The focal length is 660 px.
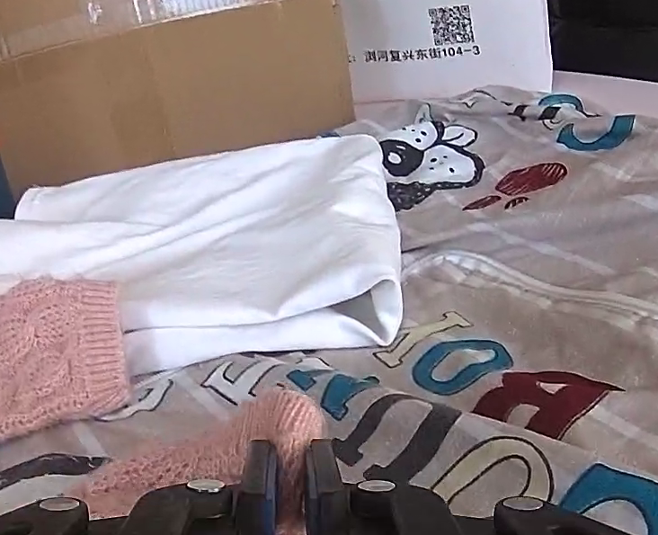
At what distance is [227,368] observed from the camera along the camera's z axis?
25.6 cm

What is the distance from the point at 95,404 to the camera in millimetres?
243

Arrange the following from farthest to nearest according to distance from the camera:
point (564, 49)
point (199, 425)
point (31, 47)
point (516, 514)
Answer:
point (564, 49)
point (31, 47)
point (199, 425)
point (516, 514)

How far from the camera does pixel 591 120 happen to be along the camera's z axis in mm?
422

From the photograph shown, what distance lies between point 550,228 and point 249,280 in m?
0.14

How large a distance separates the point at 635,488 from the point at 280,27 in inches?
20.20

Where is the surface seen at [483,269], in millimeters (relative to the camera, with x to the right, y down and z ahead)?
(71, 1, 306)

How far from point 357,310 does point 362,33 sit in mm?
520

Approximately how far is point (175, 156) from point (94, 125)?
79mm

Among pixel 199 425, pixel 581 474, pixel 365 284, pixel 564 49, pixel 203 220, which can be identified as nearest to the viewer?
pixel 581 474

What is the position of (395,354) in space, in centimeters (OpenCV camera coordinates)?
(2.6, 3.4, 25.9)

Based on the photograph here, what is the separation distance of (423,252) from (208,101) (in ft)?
1.04

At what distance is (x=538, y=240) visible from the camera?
304 mm

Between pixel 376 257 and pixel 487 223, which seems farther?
pixel 487 223

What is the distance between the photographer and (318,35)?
1.940 feet

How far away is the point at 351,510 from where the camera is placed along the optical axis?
9.1cm

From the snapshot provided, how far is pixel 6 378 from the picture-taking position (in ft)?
0.80

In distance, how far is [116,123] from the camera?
1.797ft

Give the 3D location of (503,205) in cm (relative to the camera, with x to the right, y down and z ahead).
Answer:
(10.3, -3.7, 38.6)

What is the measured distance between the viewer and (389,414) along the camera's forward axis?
0.21 m

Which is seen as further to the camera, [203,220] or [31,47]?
[31,47]

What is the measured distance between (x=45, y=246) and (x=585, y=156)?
0.33 meters
